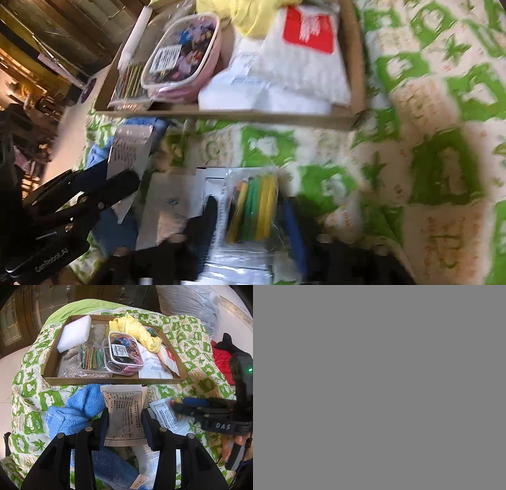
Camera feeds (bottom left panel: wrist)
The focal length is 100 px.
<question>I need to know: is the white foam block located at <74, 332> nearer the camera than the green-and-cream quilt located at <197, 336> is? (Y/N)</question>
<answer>Y</answer>
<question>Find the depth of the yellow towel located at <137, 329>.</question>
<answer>0.199 metres</answer>
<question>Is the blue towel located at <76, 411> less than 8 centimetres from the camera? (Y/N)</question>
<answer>N</answer>
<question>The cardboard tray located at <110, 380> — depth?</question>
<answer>0.148 metres</answer>
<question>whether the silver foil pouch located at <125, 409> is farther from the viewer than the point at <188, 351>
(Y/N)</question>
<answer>N</answer>
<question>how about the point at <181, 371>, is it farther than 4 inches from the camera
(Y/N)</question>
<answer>Y</answer>
